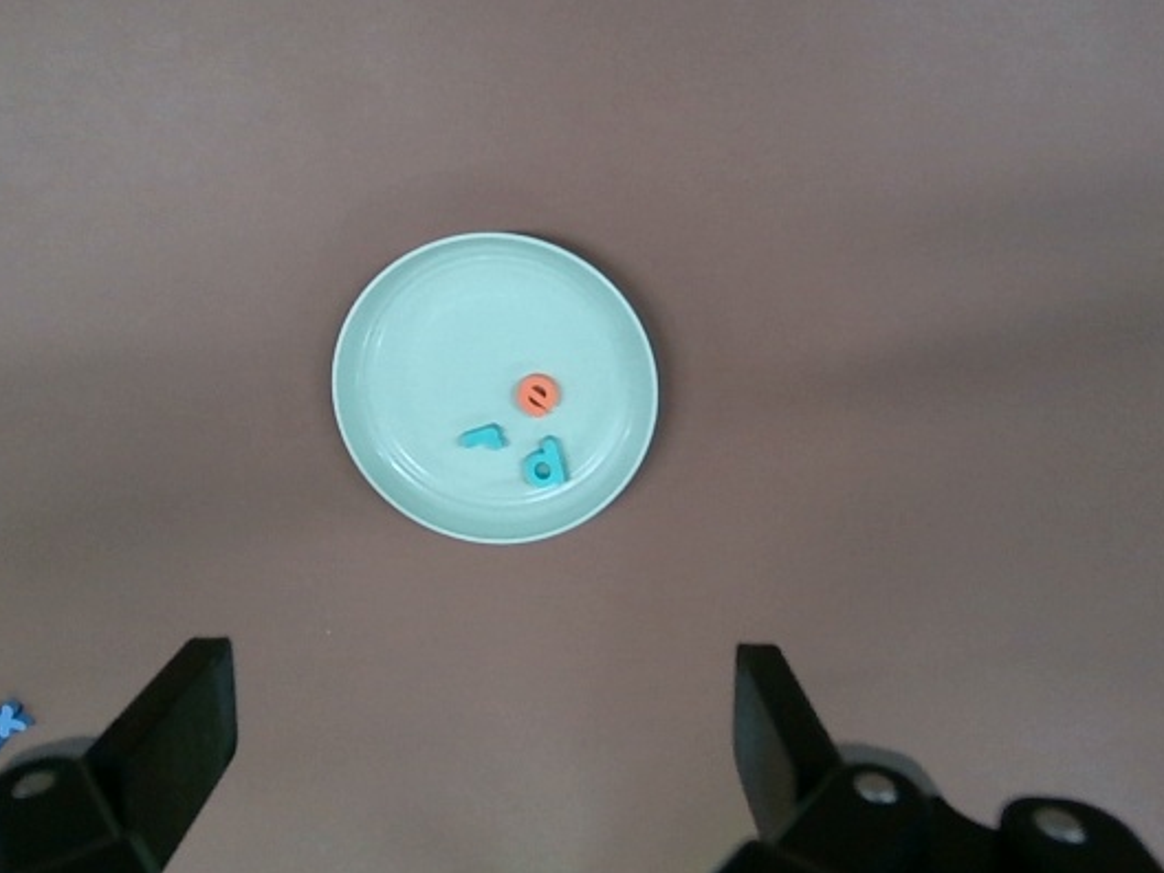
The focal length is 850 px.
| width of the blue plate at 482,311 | 0.199 metres. |
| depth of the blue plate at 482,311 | 0.524 metres. |
